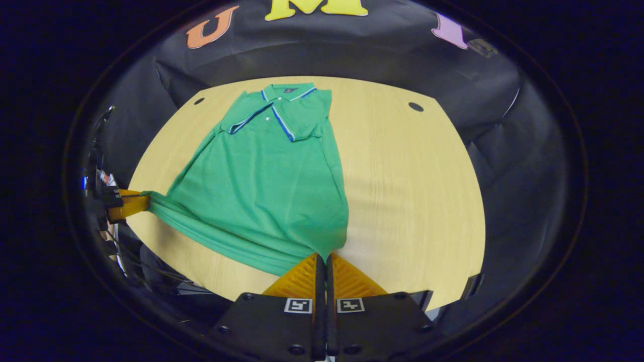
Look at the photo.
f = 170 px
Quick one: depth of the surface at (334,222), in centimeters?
23.9 cm.
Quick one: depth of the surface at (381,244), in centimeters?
22.6 cm.
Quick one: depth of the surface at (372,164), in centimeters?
29.3 cm.
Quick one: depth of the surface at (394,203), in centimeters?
25.7 cm.
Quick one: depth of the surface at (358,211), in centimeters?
25.1 cm.
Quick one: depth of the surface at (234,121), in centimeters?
34.5 cm.
